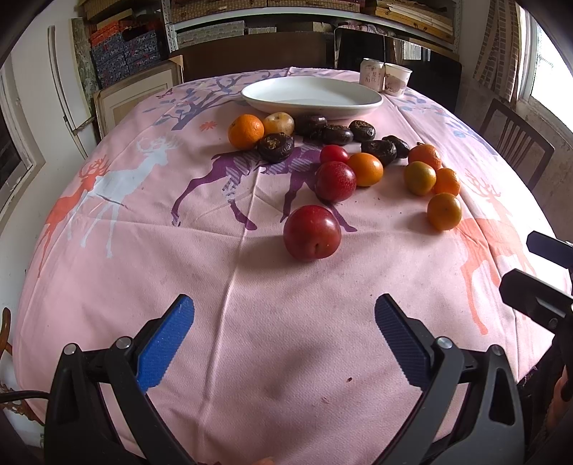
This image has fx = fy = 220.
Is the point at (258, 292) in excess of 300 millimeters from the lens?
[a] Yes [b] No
b

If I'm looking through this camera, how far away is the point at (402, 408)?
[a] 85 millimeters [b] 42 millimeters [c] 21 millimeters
a

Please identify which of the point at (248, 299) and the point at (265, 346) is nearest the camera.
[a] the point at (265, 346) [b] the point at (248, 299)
a

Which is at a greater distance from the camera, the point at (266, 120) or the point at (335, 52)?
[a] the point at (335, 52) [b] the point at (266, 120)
a

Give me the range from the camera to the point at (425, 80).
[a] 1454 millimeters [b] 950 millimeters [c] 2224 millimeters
b

